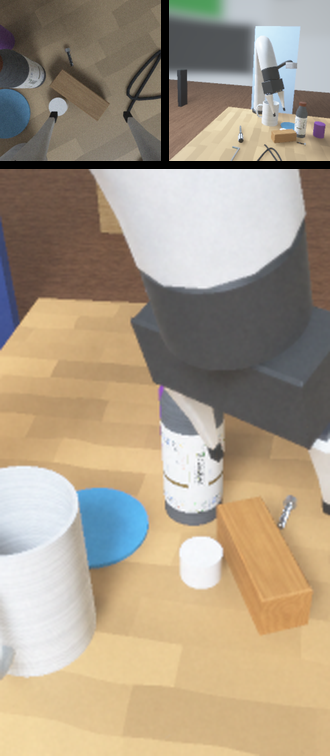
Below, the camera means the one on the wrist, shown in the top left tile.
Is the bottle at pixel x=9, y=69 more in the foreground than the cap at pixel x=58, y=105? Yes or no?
Yes
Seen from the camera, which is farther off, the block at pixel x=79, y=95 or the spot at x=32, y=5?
the spot at x=32, y=5
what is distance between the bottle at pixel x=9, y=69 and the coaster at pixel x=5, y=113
Looks like 15.7 centimetres.
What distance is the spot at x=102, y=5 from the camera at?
About 31.1 centimetres from the camera.
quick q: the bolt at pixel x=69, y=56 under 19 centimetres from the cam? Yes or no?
No
